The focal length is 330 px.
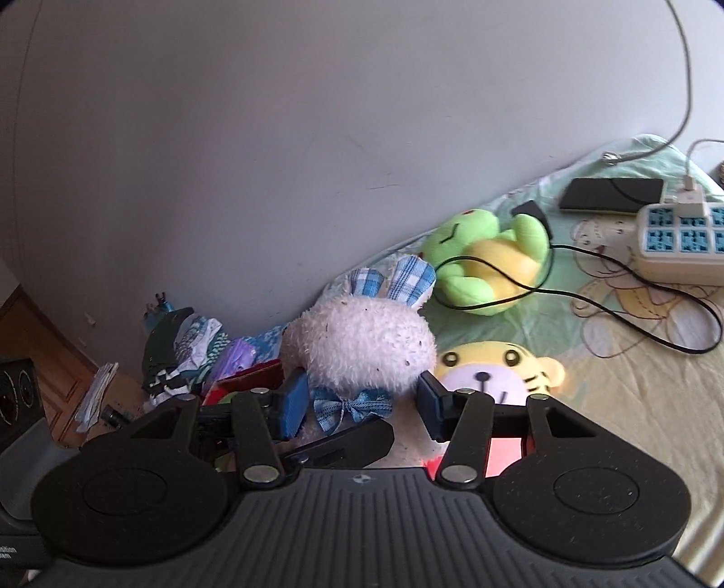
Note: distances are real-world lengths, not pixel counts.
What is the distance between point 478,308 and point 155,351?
0.84 meters

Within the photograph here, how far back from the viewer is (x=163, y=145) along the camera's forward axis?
0.64 meters

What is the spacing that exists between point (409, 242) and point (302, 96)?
346 mm

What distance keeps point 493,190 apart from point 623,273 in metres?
0.32

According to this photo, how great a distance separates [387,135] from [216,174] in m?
0.39

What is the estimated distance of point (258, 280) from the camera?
2.841ft

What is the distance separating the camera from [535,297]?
0.37 meters

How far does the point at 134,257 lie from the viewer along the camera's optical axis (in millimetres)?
942

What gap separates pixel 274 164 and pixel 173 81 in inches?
12.23

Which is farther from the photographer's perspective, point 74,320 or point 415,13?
point 74,320

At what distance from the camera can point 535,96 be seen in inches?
16.86

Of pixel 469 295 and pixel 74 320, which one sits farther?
pixel 74 320

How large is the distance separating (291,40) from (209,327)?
0.76m

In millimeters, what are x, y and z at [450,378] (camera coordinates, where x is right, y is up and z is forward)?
(70, -69, 261)

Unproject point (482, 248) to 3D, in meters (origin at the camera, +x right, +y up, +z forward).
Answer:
(0.142, 0.054, 0.384)

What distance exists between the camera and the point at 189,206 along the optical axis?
2.457 ft

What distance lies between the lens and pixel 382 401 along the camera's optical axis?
5.05 inches

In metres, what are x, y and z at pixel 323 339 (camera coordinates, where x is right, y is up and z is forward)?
(-0.016, -0.019, 0.134)

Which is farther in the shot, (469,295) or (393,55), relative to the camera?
(393,55)

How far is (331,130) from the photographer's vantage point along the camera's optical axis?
0.56 metres

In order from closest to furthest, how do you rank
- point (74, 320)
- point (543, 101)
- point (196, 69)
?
point (543, 101) < point (196, 69) < point (74, 320)

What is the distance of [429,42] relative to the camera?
16.35 inches

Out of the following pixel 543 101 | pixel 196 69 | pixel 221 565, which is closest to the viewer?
pixel 221 565
